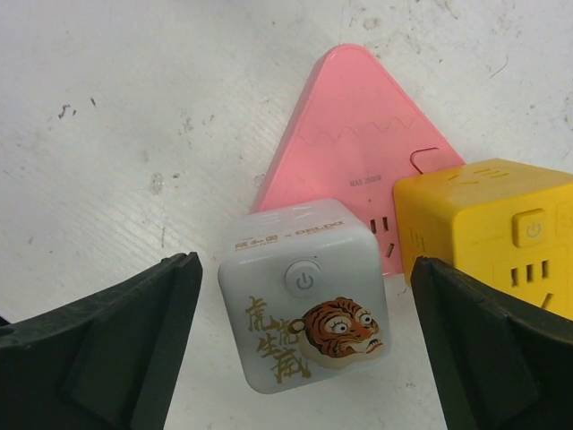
**please estimate depth for the round cartoon-animal sticker at pixel (338,331)
A rough figure will do.**
About 14 centimeters

**To pick up the round cartoon-animal sticker at pixel (338,331), how wide is it across? A rough figure will do.**
About 3 centimeters

**Where along the depth axis is the yellow cube socket at pixel (496,215), counting from the camera? A rough figure will do.**
About 14 centimeters

